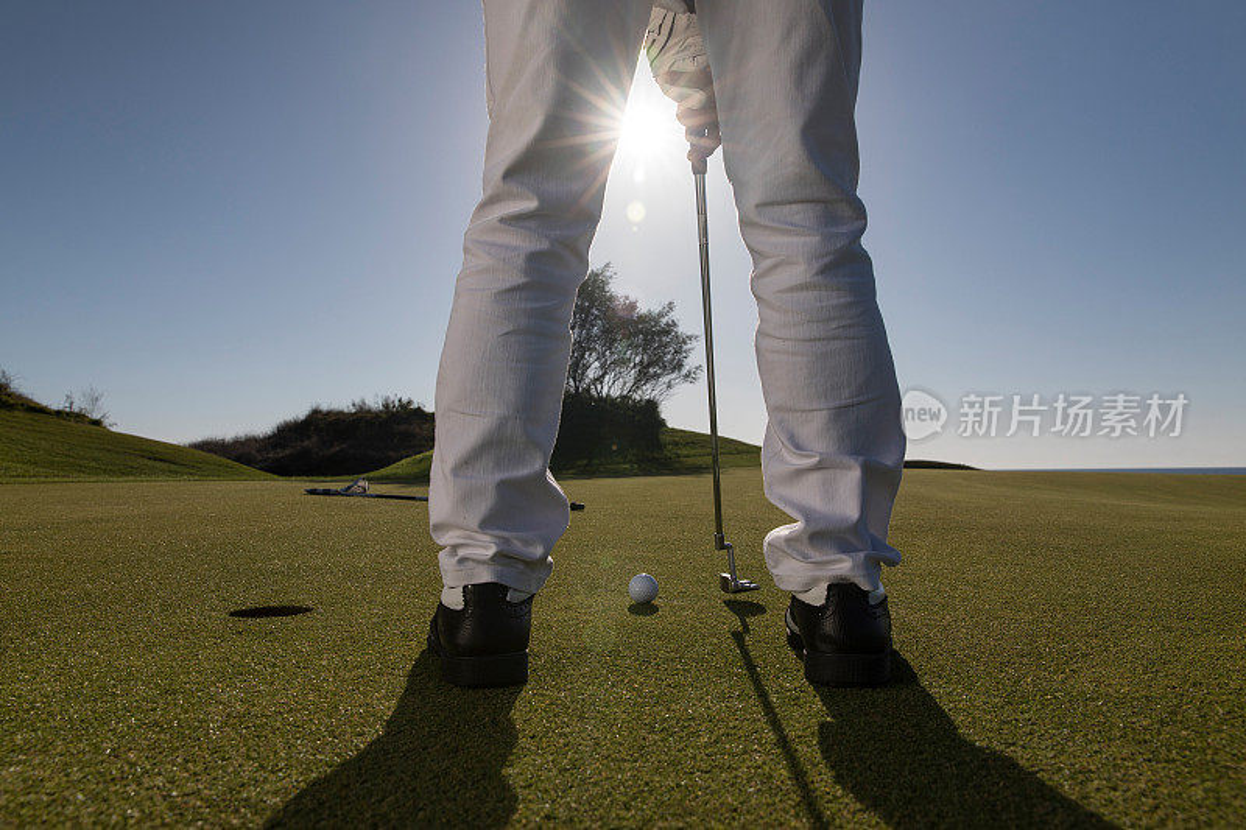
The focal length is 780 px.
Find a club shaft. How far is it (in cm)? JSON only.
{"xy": [709, 348], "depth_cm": 124.5}
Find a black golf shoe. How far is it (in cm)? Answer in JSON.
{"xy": [841, 637], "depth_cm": 72.4}
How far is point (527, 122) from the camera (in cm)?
81.1
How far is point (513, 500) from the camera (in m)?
0.773
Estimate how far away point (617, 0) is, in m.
0.822
